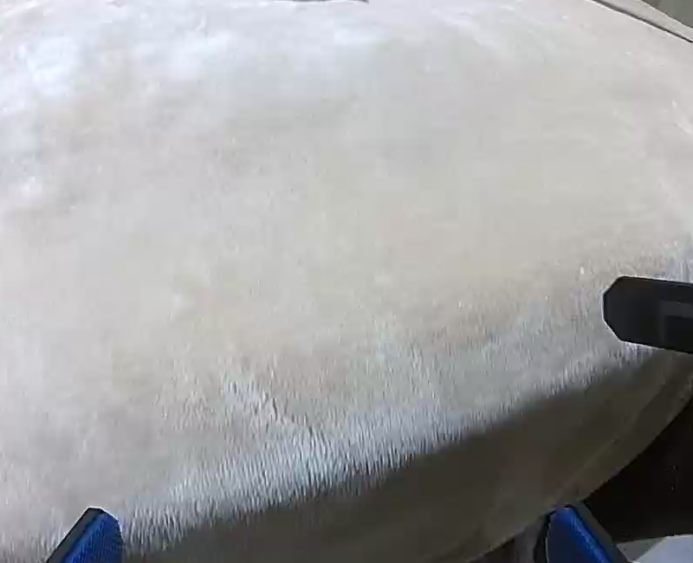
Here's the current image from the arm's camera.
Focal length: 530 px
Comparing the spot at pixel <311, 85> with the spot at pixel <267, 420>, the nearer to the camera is the spot at pixel <267, 420>.
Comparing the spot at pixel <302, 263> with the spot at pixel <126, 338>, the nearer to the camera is the spot at pixel <126, 338>.
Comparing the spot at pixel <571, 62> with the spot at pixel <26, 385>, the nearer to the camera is the spot at pixel <26, 385>.
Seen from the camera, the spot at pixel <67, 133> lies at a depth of 0.153m.
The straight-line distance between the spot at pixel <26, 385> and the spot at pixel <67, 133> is 0.088m.
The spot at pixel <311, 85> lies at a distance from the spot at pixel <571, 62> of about 0.169m.
